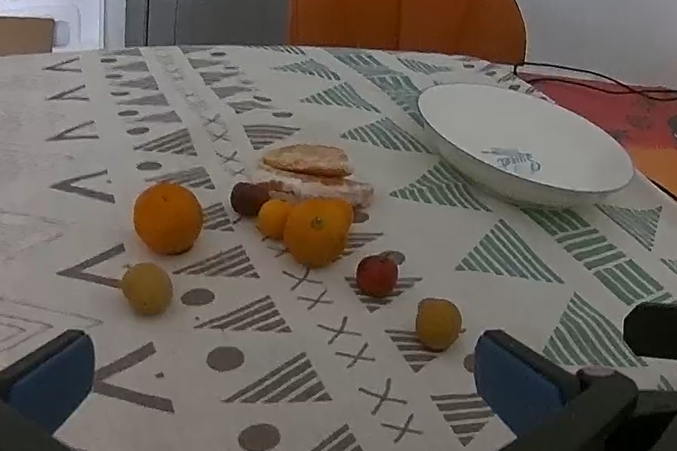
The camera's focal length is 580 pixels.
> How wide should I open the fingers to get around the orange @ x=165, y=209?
About 4.2 cm, judging by the image.
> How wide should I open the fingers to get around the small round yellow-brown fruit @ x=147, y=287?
About 2.5 cm, judging by the image.
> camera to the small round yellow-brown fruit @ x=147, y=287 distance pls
The depth is 29.0 cm.
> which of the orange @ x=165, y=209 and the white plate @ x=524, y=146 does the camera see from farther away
The farther one is the white plate.
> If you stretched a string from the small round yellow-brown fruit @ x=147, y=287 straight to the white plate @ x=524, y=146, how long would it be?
They're about 38.8 cm apart.
